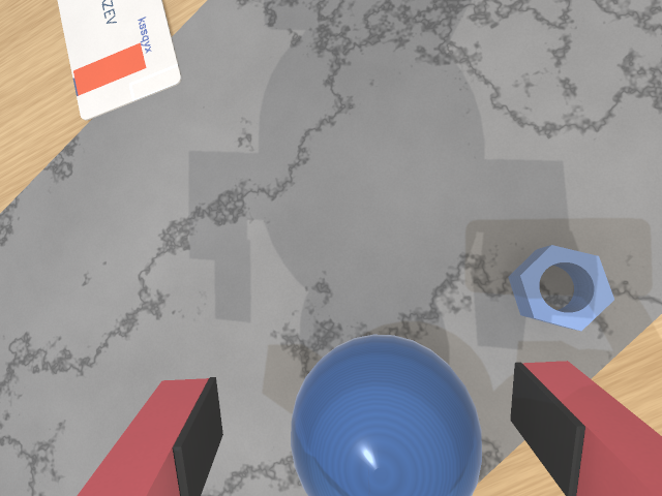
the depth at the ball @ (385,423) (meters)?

approximately 0.089 m

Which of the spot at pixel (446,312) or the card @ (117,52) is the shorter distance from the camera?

the spot at pixel (446,312)

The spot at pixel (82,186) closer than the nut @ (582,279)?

no

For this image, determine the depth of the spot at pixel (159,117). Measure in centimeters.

approximately 17.1 cm

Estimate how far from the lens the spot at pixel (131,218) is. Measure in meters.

approximately 0.168 m

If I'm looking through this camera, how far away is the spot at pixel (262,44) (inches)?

approximately 6.6 in

